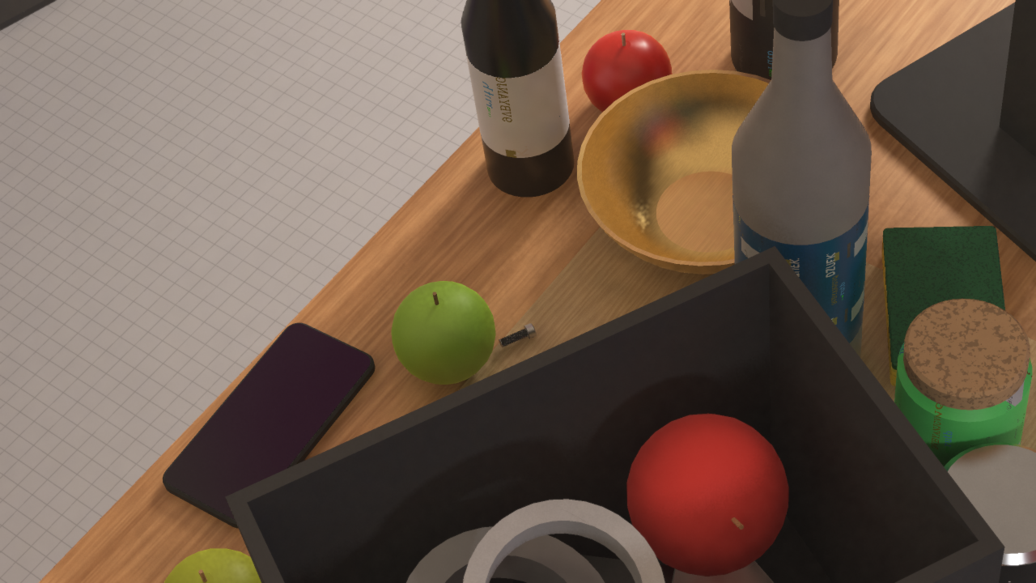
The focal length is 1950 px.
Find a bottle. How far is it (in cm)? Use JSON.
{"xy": [806, 169], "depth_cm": 103.2}
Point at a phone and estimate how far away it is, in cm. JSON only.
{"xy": [269, 418], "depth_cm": 121.2}
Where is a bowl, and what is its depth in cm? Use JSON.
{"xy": [669, 168], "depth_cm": 130.6}
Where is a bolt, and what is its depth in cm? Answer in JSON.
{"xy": [519, 335], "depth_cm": 123.2}
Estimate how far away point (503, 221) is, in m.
1.30
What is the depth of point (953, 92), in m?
1.31
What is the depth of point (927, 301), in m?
1.19
